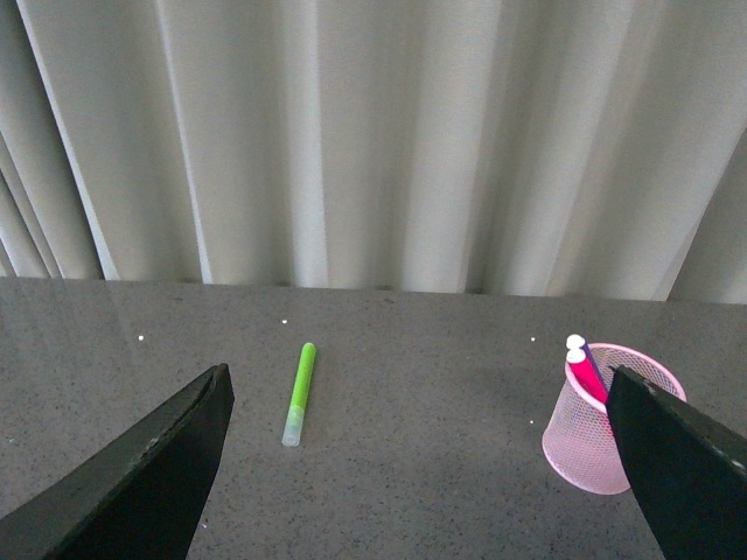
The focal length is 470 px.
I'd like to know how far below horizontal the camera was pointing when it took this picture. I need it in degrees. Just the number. 31
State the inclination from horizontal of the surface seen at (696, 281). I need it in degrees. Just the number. 89
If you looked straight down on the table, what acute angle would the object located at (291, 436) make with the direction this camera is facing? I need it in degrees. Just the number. 0
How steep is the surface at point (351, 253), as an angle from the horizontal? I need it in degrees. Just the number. 87
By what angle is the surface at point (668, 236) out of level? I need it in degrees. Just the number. 86
